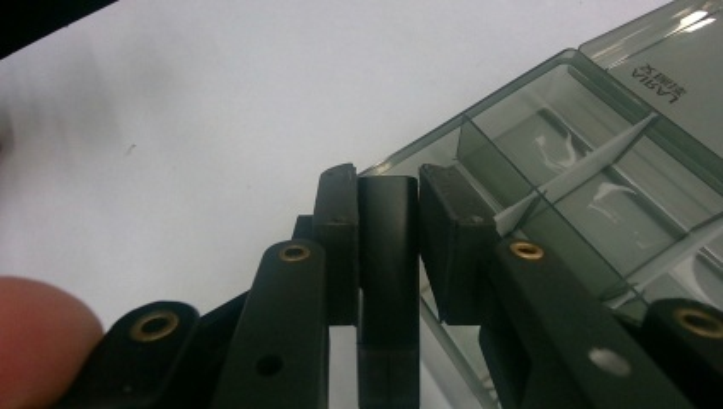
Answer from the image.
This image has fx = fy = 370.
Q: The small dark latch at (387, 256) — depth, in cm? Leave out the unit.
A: 9.3
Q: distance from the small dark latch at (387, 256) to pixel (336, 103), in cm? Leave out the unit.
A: 16.0
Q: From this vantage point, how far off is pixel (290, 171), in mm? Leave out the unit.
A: 216
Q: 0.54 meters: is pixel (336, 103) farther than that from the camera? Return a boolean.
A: false
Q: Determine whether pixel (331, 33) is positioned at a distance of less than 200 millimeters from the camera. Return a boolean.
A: false
